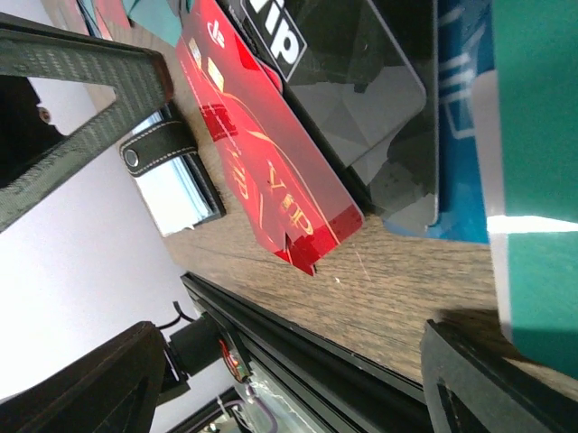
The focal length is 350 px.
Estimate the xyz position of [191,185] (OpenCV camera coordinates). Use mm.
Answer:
(-61, -20, 224)

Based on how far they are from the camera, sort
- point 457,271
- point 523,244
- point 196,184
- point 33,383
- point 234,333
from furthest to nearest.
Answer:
point 33,383
point 234,333
point 196,184
point 457,271
point 523,244

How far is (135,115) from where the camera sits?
11.6 cm

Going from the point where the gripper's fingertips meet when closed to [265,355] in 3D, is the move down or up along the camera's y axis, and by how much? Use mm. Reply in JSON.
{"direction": "down", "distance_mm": 94}

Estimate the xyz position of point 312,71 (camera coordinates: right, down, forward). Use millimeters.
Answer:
(6, -34, 83)

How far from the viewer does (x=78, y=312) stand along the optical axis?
68.9 centimetres

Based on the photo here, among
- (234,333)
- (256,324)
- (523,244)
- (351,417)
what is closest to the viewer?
(523,244)

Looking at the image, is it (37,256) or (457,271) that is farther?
(37,256)

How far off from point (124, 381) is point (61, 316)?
0.737 meters

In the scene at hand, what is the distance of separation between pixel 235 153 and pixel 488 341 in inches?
4.49

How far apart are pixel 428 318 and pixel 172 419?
833 mm

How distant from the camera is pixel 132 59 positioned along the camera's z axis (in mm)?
107

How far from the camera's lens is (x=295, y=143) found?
4.02 inches

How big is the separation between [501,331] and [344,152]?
0.179 feet

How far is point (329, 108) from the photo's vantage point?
8.4cm

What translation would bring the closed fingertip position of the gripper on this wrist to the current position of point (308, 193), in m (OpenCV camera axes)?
(0.005, -0.042, 0.014)

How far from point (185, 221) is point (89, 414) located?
201 mm

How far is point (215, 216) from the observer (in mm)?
232

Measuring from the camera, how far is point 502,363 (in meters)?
0.069

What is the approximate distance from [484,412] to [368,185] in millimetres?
54

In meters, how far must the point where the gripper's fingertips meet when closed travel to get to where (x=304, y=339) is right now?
0.176

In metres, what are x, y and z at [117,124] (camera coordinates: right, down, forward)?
(-0.056, -0.031, 0.116)

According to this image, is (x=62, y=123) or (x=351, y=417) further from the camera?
(x=62, y=123)

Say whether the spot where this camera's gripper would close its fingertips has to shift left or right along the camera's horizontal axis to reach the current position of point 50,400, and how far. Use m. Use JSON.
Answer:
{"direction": "left", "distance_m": 0.041}

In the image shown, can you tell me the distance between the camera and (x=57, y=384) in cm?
6.1

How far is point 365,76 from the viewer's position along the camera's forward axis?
7.0 centimetres
